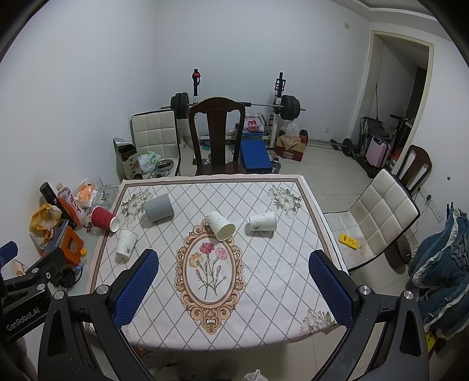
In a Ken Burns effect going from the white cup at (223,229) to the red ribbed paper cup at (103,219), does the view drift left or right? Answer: left
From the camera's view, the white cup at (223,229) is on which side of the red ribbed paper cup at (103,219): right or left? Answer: right
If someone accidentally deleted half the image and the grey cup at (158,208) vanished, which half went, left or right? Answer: left
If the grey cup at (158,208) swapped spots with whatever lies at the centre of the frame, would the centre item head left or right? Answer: left
